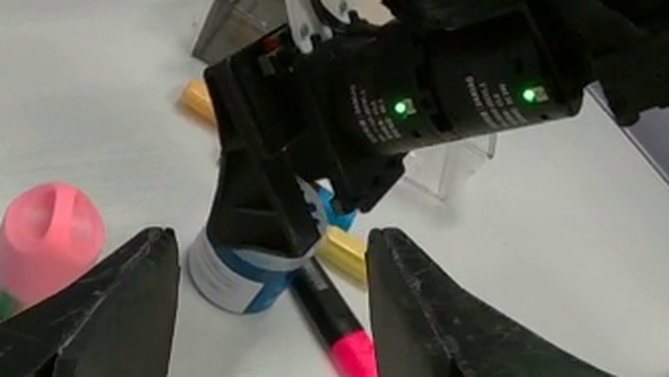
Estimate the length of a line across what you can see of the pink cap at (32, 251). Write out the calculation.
Actual size ~ 4.9 cm
Endpoints: (0, 285), (86, 198)
Apparent size = sqrt((86 - 0)**2 + (285 - 198)**2) = 122 px
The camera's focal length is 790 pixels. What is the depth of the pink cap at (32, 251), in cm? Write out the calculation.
Distance from the camera = focal length * actual size / apparent size = 790 * 4.9 / 122 = 31.7 cm
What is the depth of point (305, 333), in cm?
49.1
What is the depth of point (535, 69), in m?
0.300
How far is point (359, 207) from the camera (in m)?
0.376
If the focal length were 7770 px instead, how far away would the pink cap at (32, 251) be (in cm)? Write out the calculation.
Distance from the camera = focal length * actual size / apparent size = 7770 * 4.9 / 122 = 312.1 cm
